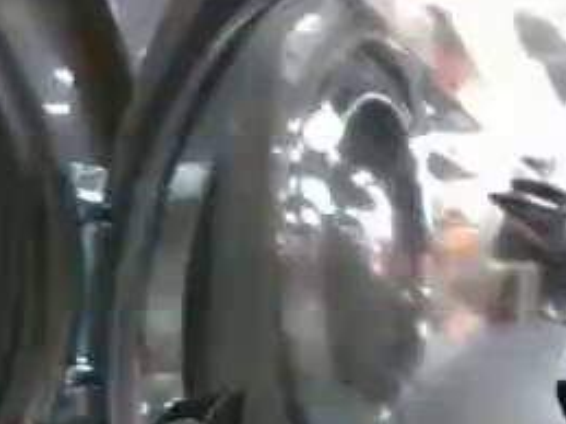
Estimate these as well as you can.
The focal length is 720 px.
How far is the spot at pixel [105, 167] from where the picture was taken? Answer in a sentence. It's roughly 52.4 cm from the lens.
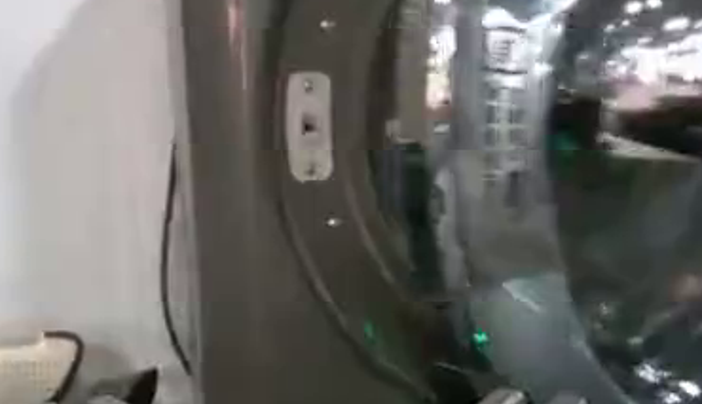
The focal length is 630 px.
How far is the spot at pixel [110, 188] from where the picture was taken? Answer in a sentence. It's roughly 112.5 cm from the lens.
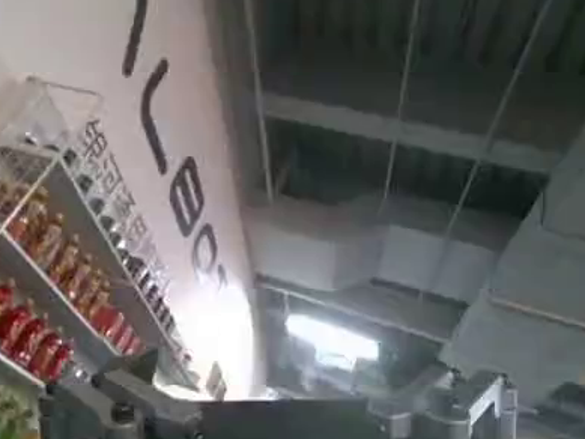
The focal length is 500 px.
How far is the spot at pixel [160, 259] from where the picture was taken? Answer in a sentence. It's roughly 352.0 cm from the lens.
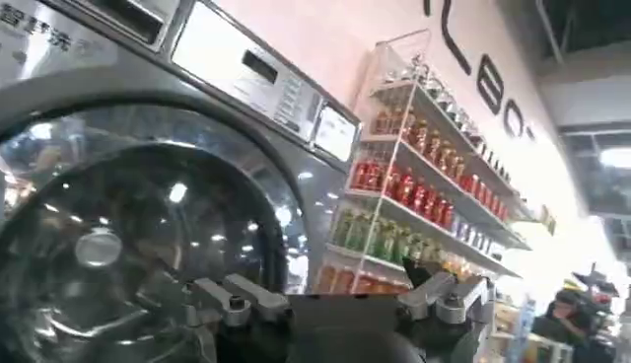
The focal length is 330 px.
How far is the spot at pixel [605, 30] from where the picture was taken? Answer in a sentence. It's roughly 388.9 cm from the lens.
